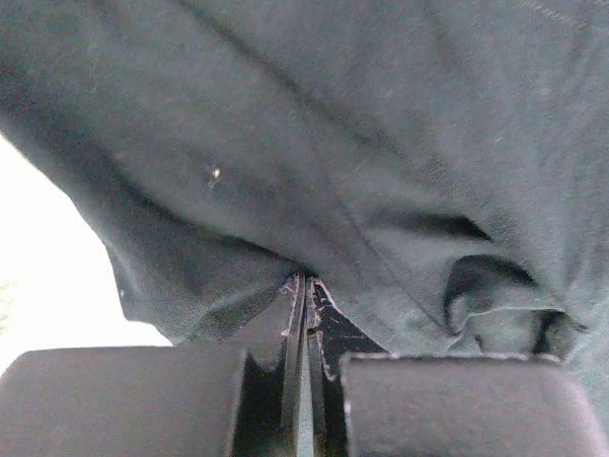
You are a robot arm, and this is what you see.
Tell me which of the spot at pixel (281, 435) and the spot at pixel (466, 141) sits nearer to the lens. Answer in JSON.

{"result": "spot at pixel (281, 435)"}

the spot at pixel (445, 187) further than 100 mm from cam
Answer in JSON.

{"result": true}

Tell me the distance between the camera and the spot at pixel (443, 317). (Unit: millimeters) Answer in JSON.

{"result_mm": 160}

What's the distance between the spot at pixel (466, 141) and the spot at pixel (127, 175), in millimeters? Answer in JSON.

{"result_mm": 108}

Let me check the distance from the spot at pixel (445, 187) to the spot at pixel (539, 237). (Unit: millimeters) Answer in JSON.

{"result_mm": 41}

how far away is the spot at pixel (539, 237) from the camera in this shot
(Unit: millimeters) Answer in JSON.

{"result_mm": 140}

